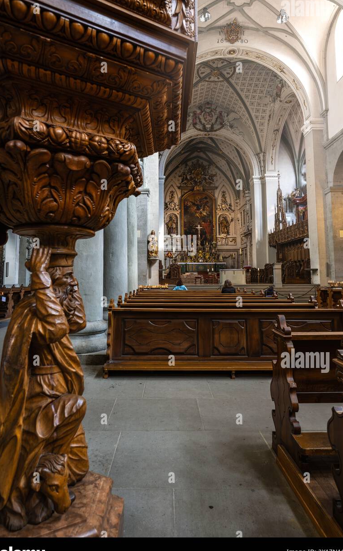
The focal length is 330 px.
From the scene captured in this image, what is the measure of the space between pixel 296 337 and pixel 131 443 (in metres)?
1.35

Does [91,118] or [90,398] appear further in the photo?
[90,398]

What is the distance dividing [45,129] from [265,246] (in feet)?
68.9

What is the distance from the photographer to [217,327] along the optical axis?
414 centimetres

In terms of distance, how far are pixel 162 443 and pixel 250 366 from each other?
1949 mm

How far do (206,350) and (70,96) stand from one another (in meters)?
3.57

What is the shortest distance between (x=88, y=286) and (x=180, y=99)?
3.24 meters

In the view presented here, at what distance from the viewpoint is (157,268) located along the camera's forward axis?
48.2 feet

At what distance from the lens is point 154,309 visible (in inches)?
159

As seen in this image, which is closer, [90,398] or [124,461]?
[124,461]

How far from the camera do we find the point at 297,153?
1983 cm

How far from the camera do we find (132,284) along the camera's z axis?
343 inches

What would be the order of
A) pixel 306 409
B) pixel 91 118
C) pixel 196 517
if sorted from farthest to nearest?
pixel 306 409, pixel 196 517, pixel 91 118

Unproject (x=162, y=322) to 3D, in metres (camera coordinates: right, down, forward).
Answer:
(-0.12, 0.59, 4.12)

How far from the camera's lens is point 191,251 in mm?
27007

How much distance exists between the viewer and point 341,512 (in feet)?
4.60

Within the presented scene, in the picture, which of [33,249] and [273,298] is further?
[273,298]

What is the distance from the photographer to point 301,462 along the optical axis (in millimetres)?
1801

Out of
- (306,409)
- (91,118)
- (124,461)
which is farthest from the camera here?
(306,409)

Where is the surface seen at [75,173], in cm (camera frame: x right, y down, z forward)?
(-30, -32, 102)

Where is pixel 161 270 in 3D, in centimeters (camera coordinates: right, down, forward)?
(-64, -31, 2027)

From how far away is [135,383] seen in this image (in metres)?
3.60
